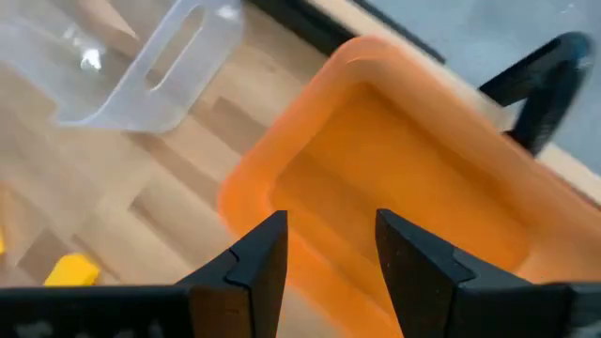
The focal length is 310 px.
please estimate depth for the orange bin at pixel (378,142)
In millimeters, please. 222 millimeters.
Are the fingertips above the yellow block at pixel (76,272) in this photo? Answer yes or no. Yes.
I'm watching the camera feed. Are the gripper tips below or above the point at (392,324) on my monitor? Above.
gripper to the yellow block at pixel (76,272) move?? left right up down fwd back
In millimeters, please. 183 millimeters to the left, 96 millimeters down and 88 millimeters forward.
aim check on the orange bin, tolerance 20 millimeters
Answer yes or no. No.
